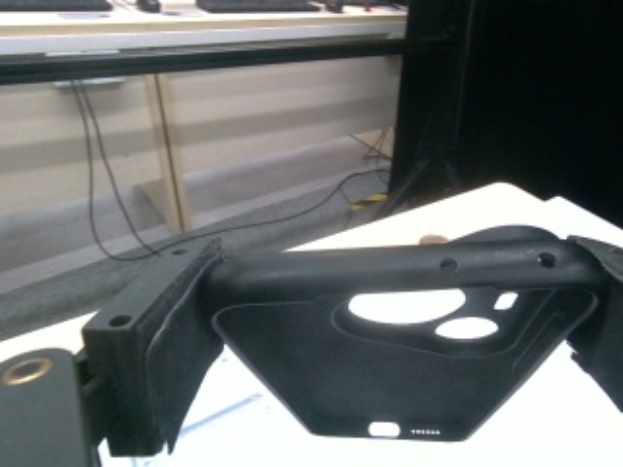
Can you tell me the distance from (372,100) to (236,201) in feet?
2.476

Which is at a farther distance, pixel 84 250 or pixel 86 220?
pixel 86 220

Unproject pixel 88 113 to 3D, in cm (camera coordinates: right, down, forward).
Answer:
(-64.2, -34.8, 128.7)

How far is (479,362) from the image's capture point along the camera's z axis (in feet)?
0.351

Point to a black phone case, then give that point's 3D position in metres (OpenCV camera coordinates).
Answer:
(405, 341), at (0.025, 0.028, 0.108)

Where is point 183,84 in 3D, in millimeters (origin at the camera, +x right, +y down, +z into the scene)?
(-408, -483, 1410)

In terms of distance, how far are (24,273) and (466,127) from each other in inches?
64.34

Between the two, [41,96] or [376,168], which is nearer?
[41,96]

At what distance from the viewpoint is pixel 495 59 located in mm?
1330

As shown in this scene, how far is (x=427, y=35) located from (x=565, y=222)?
3.164ft

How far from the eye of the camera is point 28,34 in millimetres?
1105

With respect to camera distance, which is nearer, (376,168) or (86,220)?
(86,220)

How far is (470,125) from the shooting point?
1.499 meters

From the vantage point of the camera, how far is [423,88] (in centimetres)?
141.4

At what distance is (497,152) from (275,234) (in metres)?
0.900

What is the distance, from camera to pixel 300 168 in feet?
7.145

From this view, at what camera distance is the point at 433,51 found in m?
1.331

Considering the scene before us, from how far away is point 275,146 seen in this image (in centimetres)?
172.5
